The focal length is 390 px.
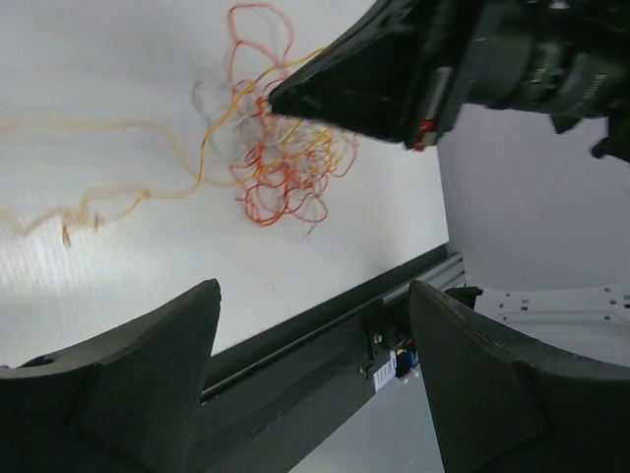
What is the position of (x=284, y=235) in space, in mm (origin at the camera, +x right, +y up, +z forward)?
(-39, 9, 457)

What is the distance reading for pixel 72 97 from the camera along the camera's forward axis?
292 millimetres

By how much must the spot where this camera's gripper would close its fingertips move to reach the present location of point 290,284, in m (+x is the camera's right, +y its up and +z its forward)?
(-0.030, -0.032, 0.312)

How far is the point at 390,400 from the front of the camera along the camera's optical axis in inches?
24.10

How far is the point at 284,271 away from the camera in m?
0.46

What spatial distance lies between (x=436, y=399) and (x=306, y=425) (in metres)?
0.39

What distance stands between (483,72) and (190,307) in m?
0.18

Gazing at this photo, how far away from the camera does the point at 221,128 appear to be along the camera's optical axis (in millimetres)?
396

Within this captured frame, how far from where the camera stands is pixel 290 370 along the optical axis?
1.480ft

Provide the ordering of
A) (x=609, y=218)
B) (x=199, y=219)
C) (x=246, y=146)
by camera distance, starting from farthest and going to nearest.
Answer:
(x=609, y=218) → (x=246, y=146) → (x=199, y=219)

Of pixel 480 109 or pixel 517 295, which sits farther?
pixel 480 109

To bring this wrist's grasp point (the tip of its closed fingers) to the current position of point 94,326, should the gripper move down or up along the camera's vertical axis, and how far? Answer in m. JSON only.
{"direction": "down", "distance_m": 0.048}

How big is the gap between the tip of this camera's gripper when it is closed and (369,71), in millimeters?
132

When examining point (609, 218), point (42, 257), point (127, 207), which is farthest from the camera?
point (609, 218)

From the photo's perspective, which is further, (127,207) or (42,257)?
(127,207)

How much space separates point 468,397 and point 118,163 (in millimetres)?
318

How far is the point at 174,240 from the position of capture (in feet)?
1.15

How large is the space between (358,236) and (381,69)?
37.0 cm

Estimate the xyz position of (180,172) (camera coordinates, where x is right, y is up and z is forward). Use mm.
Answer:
(-128, 65, 359)

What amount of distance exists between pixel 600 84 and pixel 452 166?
0.66 meters

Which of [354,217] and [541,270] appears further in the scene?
[541,270]

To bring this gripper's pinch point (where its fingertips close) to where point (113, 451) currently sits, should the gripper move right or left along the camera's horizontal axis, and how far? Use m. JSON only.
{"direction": "left", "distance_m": 0.037}

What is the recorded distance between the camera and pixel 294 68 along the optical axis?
1.580ft

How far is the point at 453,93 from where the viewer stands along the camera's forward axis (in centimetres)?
19.9

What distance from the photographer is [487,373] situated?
8.0 cm

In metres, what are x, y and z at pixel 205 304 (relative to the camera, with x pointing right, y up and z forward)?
(-0.037, -0.021, 0.128)

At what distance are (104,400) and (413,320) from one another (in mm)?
103
